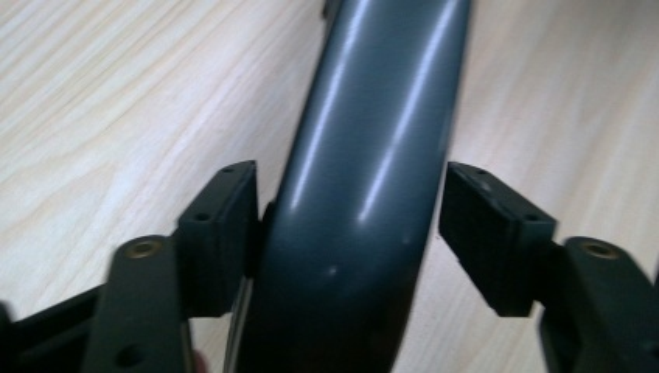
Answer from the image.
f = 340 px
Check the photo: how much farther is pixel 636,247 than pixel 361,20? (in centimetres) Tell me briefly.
7.7 cm, approximately.

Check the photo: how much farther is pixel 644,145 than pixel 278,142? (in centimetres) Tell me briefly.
3.0 cm, approximately.

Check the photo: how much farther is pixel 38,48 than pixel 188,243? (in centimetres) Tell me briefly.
8.3 cm, approximately.

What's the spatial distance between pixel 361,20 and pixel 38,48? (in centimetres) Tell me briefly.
Looks like 15.3 cm.

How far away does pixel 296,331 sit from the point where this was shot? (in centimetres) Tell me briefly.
7.4 cm, roughly.

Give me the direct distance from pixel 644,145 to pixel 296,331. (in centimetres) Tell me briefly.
They're about 22.0 cm apart.

